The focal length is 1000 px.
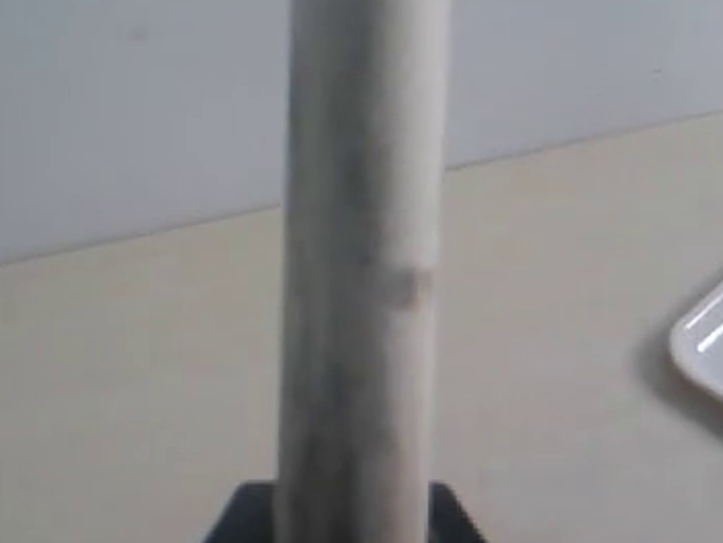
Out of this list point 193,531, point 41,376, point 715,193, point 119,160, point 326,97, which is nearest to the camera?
point 326,97

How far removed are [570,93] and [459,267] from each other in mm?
152

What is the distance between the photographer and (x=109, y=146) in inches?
21.36

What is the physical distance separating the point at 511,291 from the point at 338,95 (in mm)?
496

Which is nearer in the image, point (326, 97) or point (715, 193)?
point (326, 97)

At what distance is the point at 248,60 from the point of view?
543 millimetres

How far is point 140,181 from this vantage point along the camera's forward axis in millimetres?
563

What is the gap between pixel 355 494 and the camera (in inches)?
3.25

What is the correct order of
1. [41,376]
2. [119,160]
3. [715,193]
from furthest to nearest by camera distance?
[715,193]
[119,160]
[41,376]

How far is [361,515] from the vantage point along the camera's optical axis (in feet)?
0.272

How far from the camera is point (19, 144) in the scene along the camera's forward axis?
52.0cm

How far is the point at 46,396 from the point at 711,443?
0.325 m

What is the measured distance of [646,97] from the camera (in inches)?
26.66

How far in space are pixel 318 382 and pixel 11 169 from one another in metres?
0.484

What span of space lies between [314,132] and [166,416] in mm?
426

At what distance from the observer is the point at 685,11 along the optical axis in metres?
0.641

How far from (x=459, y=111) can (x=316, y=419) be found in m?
0.555

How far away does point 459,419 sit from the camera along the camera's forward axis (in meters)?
0.494

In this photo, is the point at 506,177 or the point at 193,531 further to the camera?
the point at 506,177

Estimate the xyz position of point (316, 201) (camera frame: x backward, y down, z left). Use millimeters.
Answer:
(-80, -6, 4)

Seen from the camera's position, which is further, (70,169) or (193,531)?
(70,169)

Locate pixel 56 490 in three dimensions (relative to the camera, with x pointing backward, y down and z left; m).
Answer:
(-0.452, 0.099, 0.138)

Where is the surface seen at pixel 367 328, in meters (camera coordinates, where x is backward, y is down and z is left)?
(-0.080, 0.005, 0.000)
